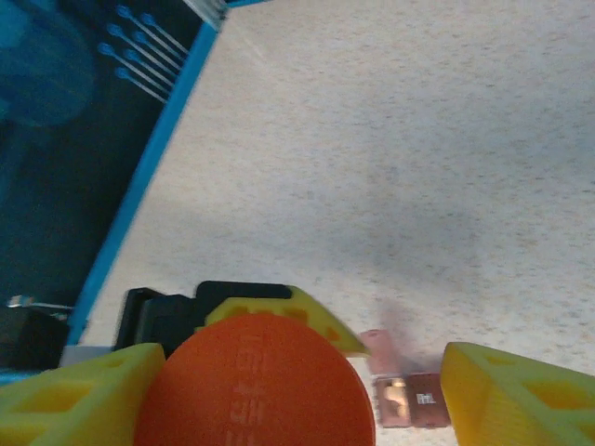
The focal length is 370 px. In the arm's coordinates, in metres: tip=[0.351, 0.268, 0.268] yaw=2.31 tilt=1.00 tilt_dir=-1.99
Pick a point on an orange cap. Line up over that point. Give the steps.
Orange cap: at (256, 386)
Spot straight below the gripper: (304, 361)
Offset right in the picture ~ 0.003 m
Offset up in the picture ~ -0.006 m
Picture right, in the arm's axes = (cos(yaw), sin(yaw)) = (cos(2.31), sin(2.31)) = (-0.674, 0.739)
Picture up, in the arm's axes = (-sin(yaw), cos(yaw)) = (-0.739, -0.674)
Move = offset right * picture right + offset up * picture up = 0.003 * (-0.674, 0.739) + (-0.006) * (-0.739, -0.674) = (0.002, 0.006) m
New position = tip + move = (0.351, 0.268) + (0.002, 0.006) = (0.353, 0.274) m
Distance to move = sqrt(0.002**2 + 0.006**2) = 0.006 m
Lined up before the move (within 0.02 m)? 0.006 < 0.02, so yes
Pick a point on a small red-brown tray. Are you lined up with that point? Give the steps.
Small red-brown tray: at (406, 400)
Spot straight below the gripper: (304, 361)
Offset right in the picture ~ -0.051 m, ignoring height (the point only appears right of the landing spot because of the viewpoint)
Offset up in the picture ~ -0.014 m
Picture right, in the arm's axes = (cos(yaw), sin(yaw)) = (cos(2.31), sin(2.31)) = (-0.674, 0.739)
Picture up, in the arm's axes = (-sin(yaw), cos(yaw)) = (-0.739, -0.674)
Move = offset right * picture right + offset up * picture up = -0.051 * (-0.674, 0.739) + (-0.014) * (-0.739, -0.674) = (0.045, -0.028) m
New position = tip + move = (0.351, 0.268) + (0.045, -0.028) = (0.396, 0.240) m
Distance to move = sqrt(0.045**2 + (-0.028)**2) = 0.053 m
Lined up (within 0.02 m)? 0.053 >= 0.02, so no
